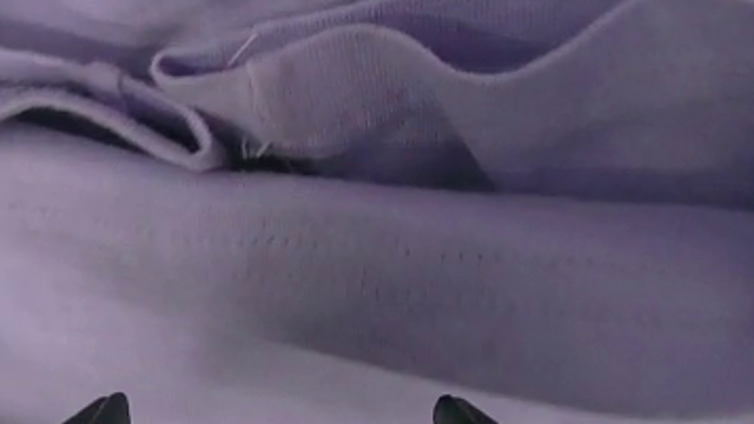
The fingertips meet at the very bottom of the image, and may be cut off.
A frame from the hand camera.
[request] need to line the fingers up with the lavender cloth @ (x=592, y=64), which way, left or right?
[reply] right
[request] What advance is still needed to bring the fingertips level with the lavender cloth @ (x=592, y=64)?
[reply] approx. 0.022 m
